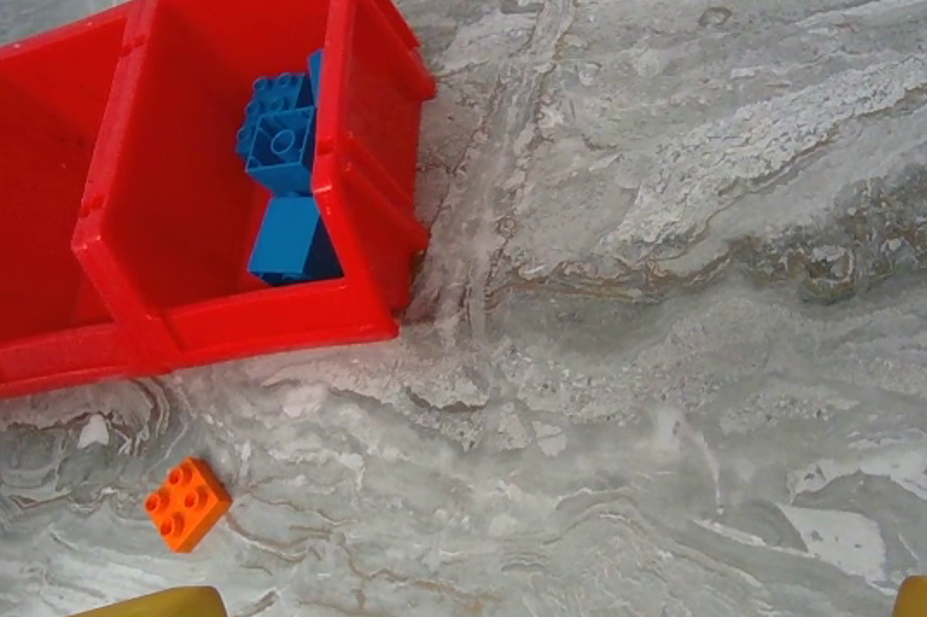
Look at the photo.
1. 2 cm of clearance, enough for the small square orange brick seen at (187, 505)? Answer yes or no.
no
